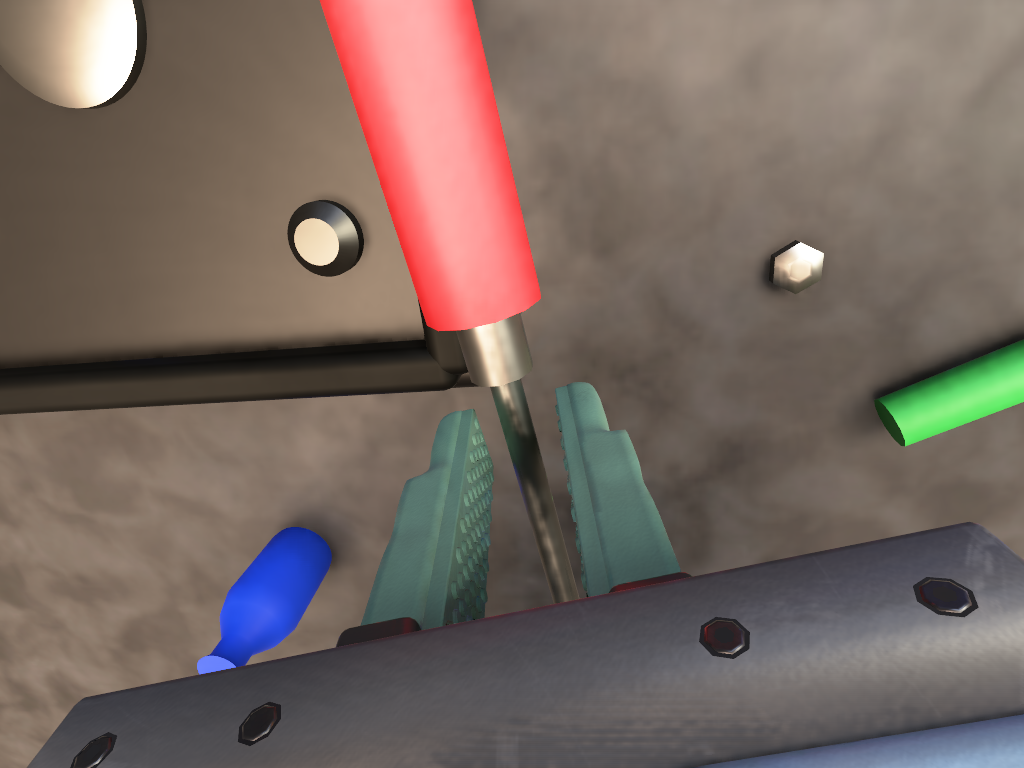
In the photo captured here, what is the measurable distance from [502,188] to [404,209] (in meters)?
0.020

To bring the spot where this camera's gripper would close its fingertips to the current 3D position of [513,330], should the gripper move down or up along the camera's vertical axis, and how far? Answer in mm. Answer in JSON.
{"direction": "up", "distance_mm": 25}

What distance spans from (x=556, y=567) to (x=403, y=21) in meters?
0.134

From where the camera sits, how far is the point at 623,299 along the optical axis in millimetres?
296

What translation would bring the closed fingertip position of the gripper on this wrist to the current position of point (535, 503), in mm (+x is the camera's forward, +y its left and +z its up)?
(-5, -3, -20)

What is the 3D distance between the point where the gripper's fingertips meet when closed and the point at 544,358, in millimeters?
165

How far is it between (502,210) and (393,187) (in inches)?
0.87

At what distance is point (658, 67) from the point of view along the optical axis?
251 millimetres

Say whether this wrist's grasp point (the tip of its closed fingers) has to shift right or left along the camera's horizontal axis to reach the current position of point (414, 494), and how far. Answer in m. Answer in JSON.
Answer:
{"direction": "left", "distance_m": 0.024}

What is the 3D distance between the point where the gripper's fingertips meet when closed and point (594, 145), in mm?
177

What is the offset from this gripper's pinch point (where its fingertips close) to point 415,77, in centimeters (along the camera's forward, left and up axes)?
(-5.5, 2.0, 6.7)

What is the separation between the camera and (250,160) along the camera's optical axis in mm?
262

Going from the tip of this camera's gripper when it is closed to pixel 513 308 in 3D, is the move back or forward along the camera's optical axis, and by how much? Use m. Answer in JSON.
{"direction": "back", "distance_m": 0.035}

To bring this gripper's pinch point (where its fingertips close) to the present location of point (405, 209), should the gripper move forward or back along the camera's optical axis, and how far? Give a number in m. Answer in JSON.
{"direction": "back", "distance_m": 0.043}

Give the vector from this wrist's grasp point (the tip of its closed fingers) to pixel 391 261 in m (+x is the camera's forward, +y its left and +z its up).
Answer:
(0.121, 0.063, 0.074)

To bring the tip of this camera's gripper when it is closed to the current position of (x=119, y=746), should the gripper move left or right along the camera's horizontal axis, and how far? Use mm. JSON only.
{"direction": "left", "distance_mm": 48}

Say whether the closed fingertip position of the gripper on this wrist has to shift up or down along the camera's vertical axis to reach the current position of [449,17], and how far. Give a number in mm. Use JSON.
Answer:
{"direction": "up", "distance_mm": 77}

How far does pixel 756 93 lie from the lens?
250 mm

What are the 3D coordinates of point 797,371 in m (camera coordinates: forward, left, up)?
(0.300, -0.157, 0.007)

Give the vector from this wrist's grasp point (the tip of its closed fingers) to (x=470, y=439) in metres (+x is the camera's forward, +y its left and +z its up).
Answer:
(-0.017, 0.013, -0.001)
